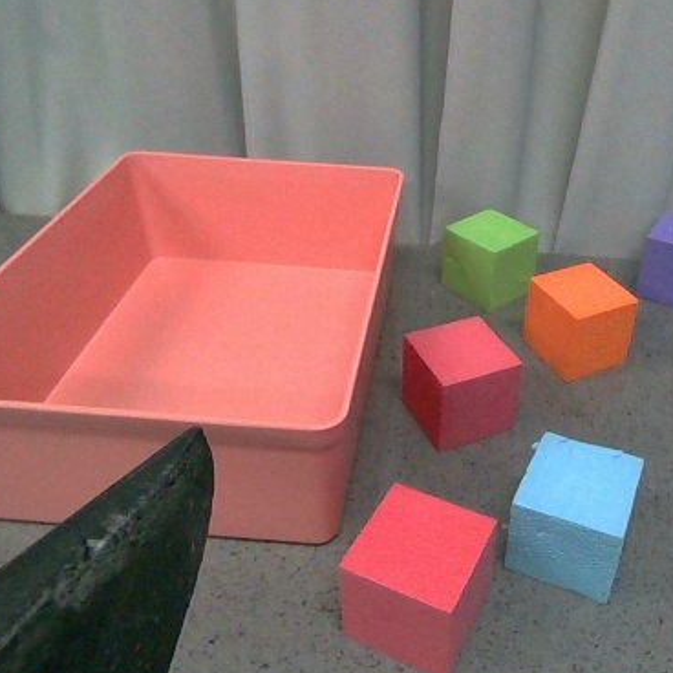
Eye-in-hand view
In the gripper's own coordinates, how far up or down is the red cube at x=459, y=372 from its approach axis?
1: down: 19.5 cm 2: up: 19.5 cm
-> 1
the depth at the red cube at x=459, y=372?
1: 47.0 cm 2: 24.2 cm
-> 1
